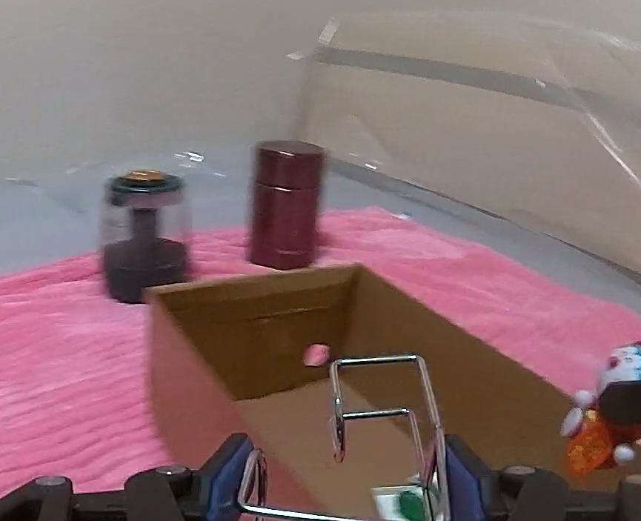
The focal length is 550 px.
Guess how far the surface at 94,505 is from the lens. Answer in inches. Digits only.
3.6

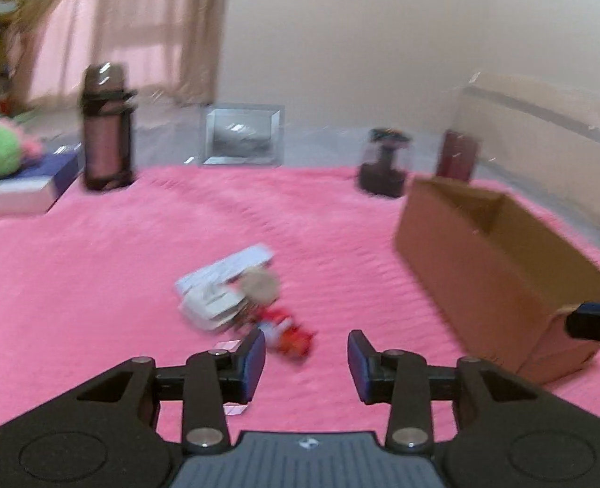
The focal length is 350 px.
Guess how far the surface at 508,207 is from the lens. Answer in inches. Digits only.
22.5

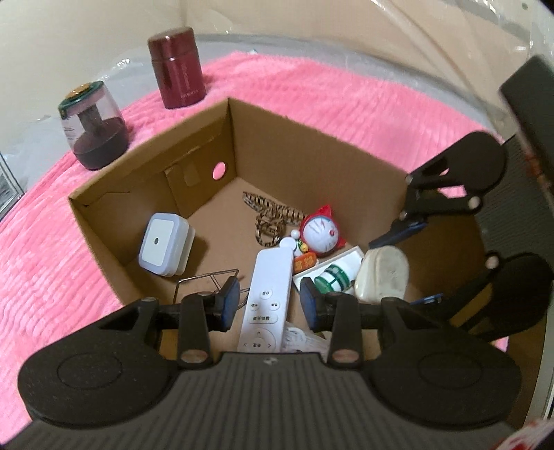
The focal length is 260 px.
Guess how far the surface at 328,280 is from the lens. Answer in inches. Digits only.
9.7

